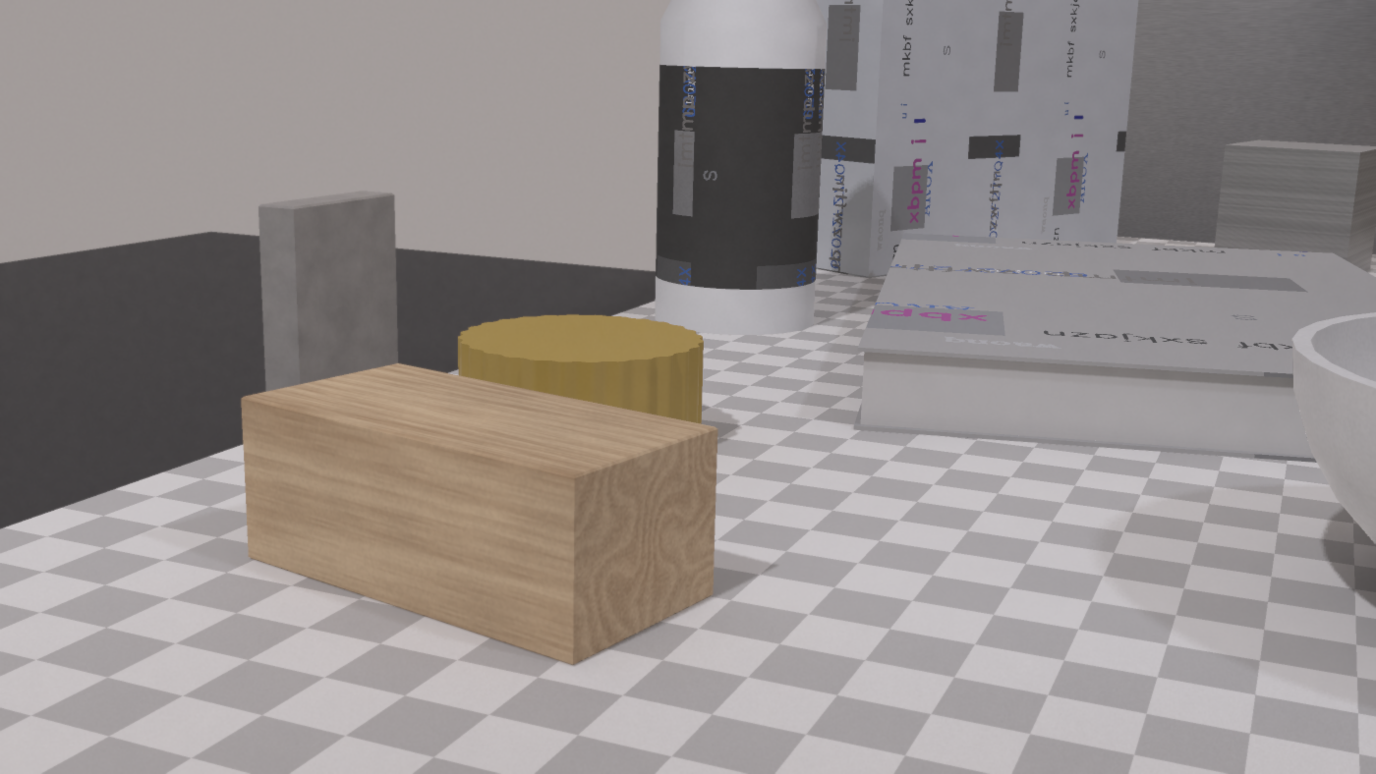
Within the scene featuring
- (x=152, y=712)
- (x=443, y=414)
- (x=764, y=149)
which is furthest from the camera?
(x=764, y=149)

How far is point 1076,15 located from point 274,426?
512 millimetres

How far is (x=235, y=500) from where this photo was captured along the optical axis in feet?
0.974

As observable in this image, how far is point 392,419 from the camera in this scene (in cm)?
24.4

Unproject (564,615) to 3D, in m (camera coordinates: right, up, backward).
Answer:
(-0.019, -0.034, -0.221)

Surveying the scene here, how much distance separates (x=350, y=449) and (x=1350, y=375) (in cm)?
16.1

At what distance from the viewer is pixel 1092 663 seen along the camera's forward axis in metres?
0.228

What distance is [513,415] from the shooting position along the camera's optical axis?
24.8 cm

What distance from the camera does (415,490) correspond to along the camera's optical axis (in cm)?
23.5

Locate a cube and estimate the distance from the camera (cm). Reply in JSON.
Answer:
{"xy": [1298, 198], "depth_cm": 62.9}

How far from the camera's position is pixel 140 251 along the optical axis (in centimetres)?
572.5

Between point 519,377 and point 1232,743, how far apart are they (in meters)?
0.171

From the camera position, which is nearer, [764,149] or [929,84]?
[764,149]

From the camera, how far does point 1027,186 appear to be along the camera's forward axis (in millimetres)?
665

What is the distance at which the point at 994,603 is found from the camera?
9.90 inches

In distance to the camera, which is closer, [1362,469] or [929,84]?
[1362,469]

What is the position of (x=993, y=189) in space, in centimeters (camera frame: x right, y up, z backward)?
(13.5, 8.7, -64.9)

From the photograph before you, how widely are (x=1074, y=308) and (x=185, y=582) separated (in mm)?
266
